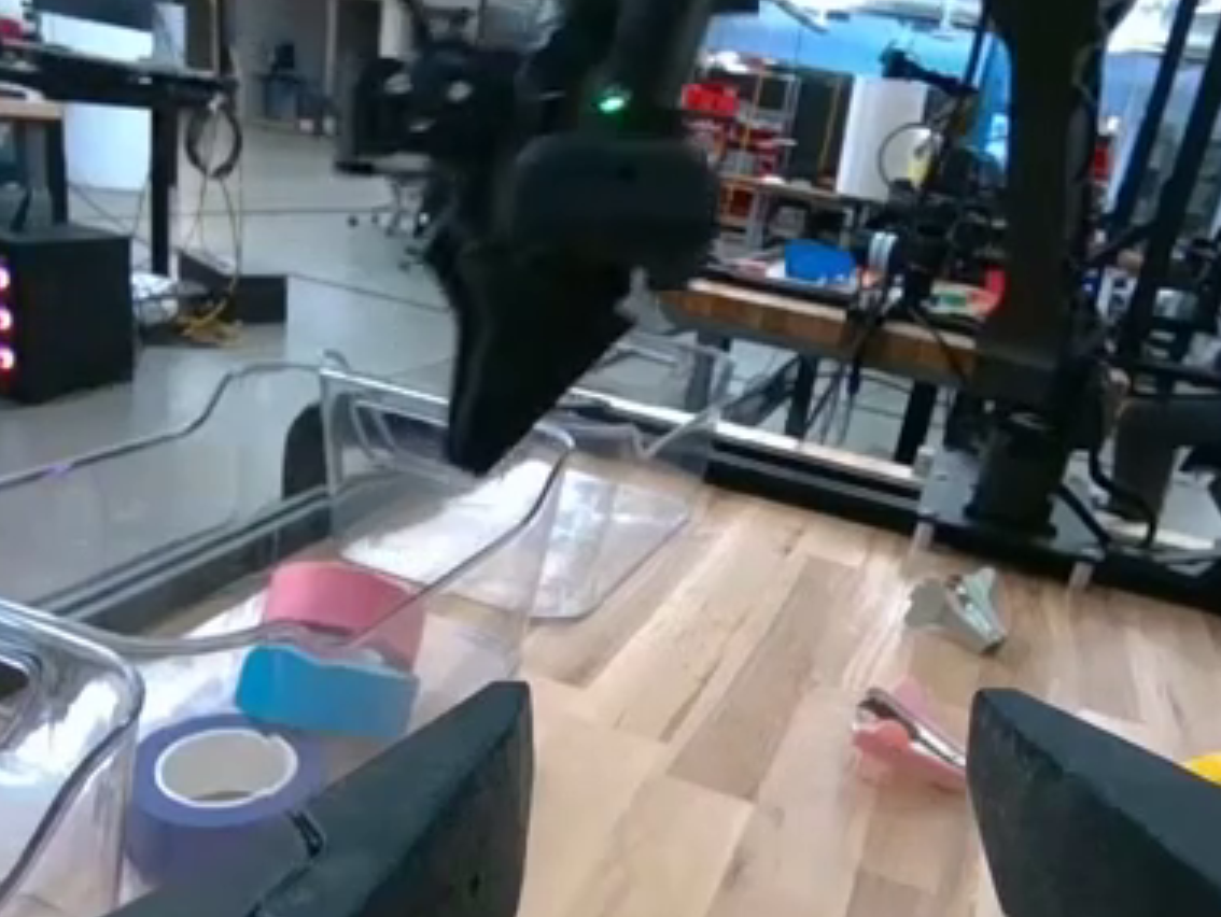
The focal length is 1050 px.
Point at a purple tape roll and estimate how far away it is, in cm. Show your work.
Location: (227, 773)
Edges: (128, 833), (290, 733)
Size in pixels = sqrt((290 - 128)^2 + (833 - 733)^2) = 190 px
Actual size ≈ 5.8 cm
Depth = focal length * actual size / size in pixels = 1050 * 5.8 / 190 = 32.1 cm
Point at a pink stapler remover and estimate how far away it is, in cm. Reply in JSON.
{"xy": [902, 741], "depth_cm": 46.3}
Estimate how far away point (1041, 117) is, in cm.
57.2
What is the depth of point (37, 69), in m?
3.58
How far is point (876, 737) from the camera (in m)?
0.46
